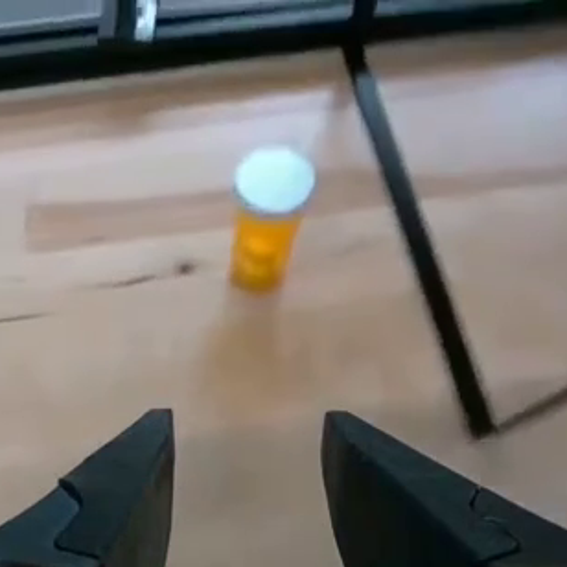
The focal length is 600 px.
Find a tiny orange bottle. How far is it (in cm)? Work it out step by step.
Position in the image: (277, 173)
Endpoints: (237, 217), (298, 220)
Span in the image = √((298 − 237)² + (220 − 217)²) = 61 px
Actual span ≈ 2.1 cm
Distance from the camera = focal length × actual span / span in the image = 600 × 2.1 / 61 = 20.7 cm
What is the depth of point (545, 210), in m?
0.27
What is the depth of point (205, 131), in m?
0.28
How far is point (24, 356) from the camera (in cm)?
24.2
